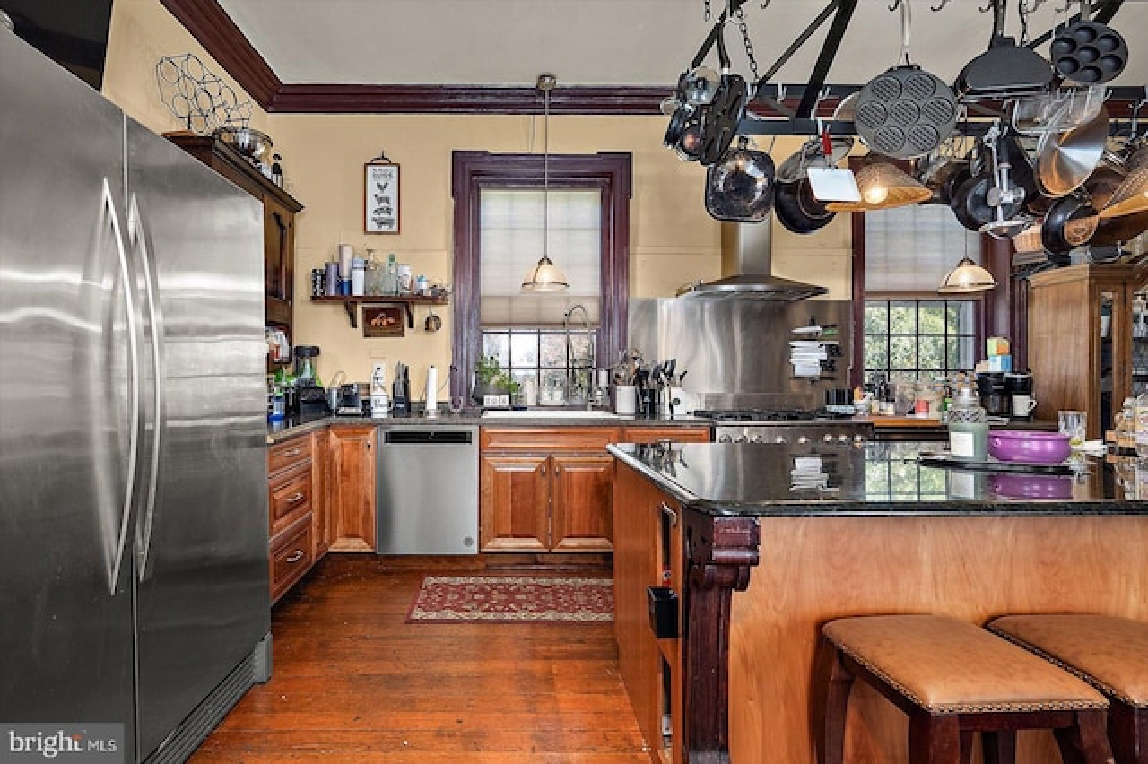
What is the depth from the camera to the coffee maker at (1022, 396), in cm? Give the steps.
Opposite edges: (1018, 373), (1024, 419)
Physical size parallel to the image plane ≈ 29.8 cm
Size in the image = √((1024 - 1018)² + (419 - 373)²) = 46 px
Focal length ≈ 710 px
Depth = focal length · physical size / size in the image = 710 · 29.8 / 46 = 460.0 cm
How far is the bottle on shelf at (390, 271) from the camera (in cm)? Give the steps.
Opposite edges: (390, 253), (390, 294)
Physical size parallel to the image plane ≈ 25.8 cm
Size in the image = 294 - 253 = 41 px
Depth = focal length · physical size / size in the image = 710 · 25.8 / 41 = 446.8 cm
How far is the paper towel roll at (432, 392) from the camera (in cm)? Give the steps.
Opposite edges: (431, 365), (431, 414)
Physical size parallel to the image plane ≈ 30.4 cm
Size in the image = 414 - 365 = 49 px
Depth = focal length · physical size / size in the image = 710 · 30.4 / 49 = 440.5 cm
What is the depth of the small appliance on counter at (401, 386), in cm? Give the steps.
Opposite edges: (400, 362), (402, 416)
Physical size parallel to the image plane ≈ 33.6 cm
Size in the image = √((402 - 400)² + (416 - 362)²) = 54 px
Depth = focal length · physical size / size in the image = 710 · 33.6 / 54 = 441.8 cm
